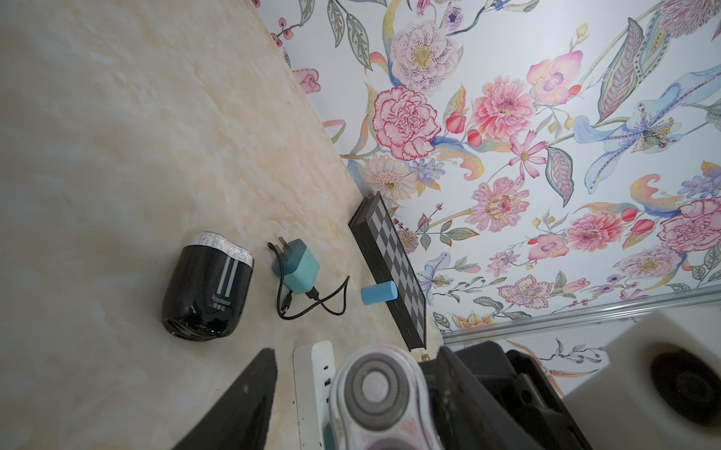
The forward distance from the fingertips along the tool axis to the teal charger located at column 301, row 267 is 6.5in.
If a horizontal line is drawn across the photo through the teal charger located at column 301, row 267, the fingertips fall below it.
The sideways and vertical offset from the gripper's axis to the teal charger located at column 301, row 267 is 2.4in to the left and 3.2in down.
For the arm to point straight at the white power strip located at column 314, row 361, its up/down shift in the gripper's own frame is 5.9in down.
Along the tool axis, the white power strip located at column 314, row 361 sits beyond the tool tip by 4.2in.
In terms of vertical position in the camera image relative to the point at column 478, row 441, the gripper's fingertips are further up.
